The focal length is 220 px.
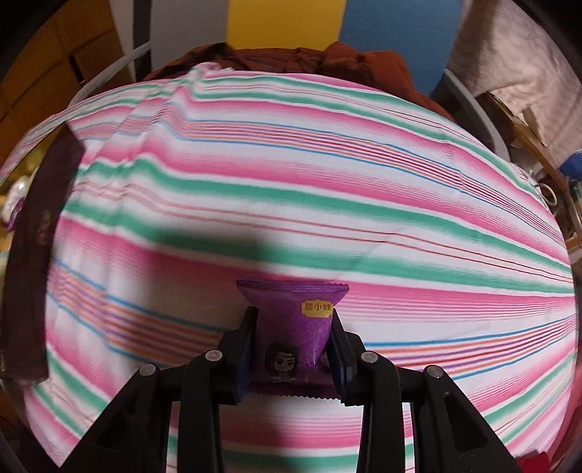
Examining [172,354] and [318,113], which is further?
[318,113]

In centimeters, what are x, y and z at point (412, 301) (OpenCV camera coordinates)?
(8.6, 3.3, 13.7)

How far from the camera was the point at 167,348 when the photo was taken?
0.113 metres

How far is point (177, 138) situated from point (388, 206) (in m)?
0.194

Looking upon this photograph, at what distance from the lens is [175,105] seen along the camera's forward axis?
0.167 meters

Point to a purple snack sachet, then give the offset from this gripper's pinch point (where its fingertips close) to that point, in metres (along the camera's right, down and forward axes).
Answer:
(297, 324), offset (0.002, -0.007, -0.036)

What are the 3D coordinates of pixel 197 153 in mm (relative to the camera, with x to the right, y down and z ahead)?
(-79, -87, 167)

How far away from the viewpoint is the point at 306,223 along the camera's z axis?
5.97 inches

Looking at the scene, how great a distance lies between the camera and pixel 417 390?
63mm

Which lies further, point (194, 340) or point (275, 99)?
point (275, 99)

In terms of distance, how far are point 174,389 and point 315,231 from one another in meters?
0.124

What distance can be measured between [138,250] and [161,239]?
19 mm

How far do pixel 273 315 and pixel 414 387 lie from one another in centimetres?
6.7

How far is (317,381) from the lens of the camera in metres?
0.088

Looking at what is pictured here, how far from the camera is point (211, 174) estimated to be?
0.160 meters

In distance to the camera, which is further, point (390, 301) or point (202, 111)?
point (202, 111)

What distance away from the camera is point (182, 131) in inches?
6.81

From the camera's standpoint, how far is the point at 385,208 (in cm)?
16.2
